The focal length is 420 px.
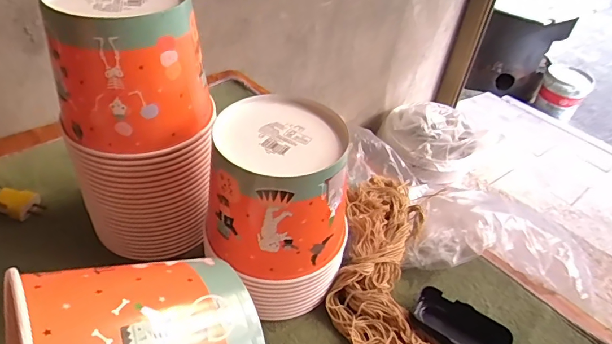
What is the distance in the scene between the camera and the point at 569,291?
556 mm

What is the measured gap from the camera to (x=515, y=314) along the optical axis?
1.684ft

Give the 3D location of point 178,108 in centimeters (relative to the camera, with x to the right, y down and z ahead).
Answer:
(-12.7, -6.3, 42.3)

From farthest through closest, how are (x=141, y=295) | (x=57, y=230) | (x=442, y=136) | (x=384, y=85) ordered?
1. (x=384, y=85)
2. (x=442, y=136)
3. (x=57, y=230)
4. (x=141, y=295)

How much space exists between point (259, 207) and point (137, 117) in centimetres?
14.6

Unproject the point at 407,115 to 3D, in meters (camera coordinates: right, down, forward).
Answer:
(0.310, -0.172, 1.299)

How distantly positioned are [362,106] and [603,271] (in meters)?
1.032

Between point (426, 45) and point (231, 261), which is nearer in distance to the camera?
point (231, 261)

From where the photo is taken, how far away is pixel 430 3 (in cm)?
130.0

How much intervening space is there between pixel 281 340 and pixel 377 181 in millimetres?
257

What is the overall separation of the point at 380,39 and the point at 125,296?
3.728ft

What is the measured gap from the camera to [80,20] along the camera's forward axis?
1.186 ft

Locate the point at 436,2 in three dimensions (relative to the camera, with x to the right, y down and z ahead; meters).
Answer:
(0.407, -0.528, 1.323)

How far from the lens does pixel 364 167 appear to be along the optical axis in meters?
0.651

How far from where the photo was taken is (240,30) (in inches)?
35.36

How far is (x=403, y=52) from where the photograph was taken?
1389 mm

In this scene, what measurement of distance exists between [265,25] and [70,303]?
0.790m

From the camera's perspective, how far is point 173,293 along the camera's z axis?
274mm

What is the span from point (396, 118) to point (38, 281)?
120.3 centimetres

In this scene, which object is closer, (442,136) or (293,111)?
(293,111)

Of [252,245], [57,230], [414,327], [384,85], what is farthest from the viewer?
[384,85]

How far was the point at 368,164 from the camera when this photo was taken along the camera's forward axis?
655 mm

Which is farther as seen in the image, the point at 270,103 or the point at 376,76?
the point at 376,76
